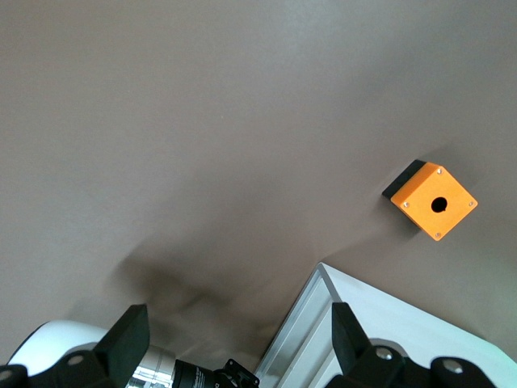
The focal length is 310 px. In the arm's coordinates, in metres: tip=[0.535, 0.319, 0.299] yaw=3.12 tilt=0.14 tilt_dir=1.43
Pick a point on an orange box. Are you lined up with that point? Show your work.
Orange box: pixel (431, 200)
Going straight down, the gripper lands at: (254, 183)
Gap right in the picture ≈ 0.230 m
Gap up in the picture ≈ -0.013 m
Picture right, in the arm's axes = (cos(yaw), sin(yaw)) = (cos(3.12), sin(3.12)) = (-1.000, 0.022)
Picture up, in the arm's axes = (-sin(yaw), cos(yaw)) = (-0.022, -1.000)
Move = gap right · picture right + gap up · picture up = 0.230 · (-1.000, 0.022) + (-0.013) · (-0.022, -1.000) = (-0.230, 0.018) m
Goal = tip + move = (0.535, 0.319) + (-0.230, 0.018) = (0.305, 0.337) m
Distance to move = √((-0.230)² + 0.018²) = 0.231 m
Lined up (within 0.02 m)? 0.231 ≥ 0.02, so no
